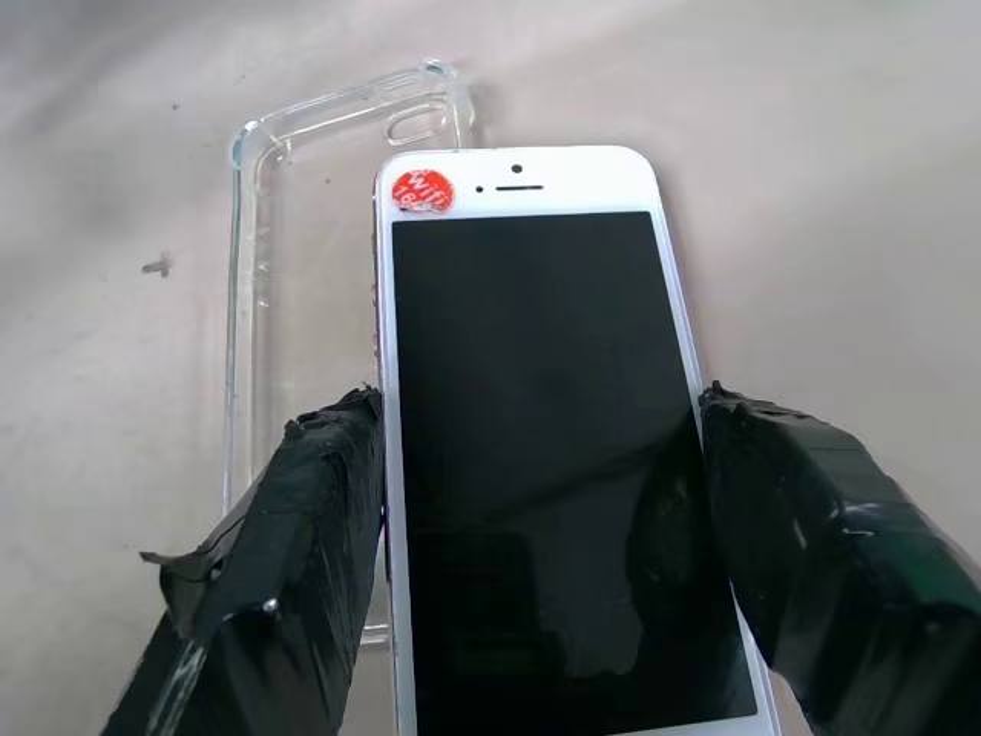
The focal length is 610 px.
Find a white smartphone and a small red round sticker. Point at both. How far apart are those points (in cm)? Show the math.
White smartphone: at (563, 604), depth: about 8.9 cm
Small red round sticker: at (423, 190), depth: about 12.4 cm
Gap across the image: about 7.5 cm
Depth gap = 12.4 - 8.9 = 3.5 cm
Straight-line distance = sqrt(gap across the image^2 + depth gap^2) = sqrt(7.5^2 + 3.5^2) = 8.3 cm
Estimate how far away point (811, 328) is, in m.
0.105
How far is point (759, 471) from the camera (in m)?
0.077
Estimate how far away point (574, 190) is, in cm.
12.3
